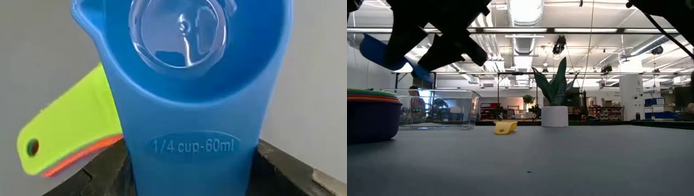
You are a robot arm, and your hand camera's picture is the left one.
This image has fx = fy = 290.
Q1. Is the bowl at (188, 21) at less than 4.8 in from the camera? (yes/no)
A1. Yes

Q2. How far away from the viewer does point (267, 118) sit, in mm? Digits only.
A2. 207

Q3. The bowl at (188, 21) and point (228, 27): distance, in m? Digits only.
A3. 0.014

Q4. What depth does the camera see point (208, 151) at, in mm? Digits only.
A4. 90

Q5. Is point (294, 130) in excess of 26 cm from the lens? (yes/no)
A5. No

